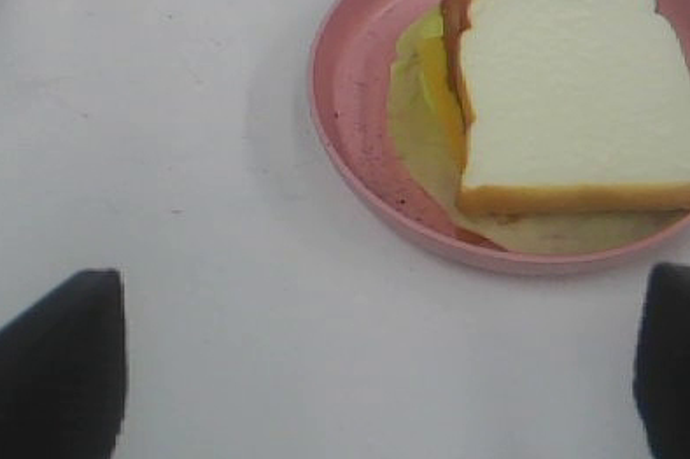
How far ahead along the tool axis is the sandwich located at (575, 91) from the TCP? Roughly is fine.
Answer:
About 26 cm.
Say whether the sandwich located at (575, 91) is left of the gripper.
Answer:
Nope.
